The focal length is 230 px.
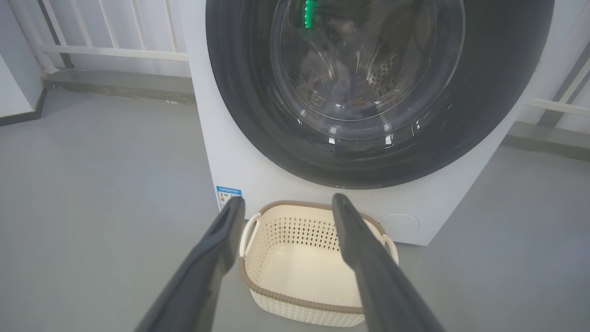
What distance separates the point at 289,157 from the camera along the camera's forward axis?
17.20 inches

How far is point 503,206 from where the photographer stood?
764mm

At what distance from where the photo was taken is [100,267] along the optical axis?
49.5 cm

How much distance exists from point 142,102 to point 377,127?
113.2 centimetres

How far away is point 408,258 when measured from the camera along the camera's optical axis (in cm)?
57.5

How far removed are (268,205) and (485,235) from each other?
0.660 m

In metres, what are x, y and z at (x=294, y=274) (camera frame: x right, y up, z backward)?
(-0.003, -0.273, -0.531)

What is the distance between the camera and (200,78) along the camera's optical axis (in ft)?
1.321

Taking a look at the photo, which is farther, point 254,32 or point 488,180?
point 488,180

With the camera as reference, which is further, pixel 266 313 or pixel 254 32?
pixel 266 313

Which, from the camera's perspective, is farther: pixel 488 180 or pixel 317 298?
pixel 488 180

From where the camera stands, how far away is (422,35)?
13.55 inches

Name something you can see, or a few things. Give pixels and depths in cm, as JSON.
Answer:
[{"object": "clothes", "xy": [351, 94], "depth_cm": 43.4}]

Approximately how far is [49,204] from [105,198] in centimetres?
16.1

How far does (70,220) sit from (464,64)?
3.164 ft

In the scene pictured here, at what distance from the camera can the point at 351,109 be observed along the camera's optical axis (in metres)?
0.443

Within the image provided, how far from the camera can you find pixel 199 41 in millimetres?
363

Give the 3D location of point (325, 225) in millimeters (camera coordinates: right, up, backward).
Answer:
(73, -161, -545)
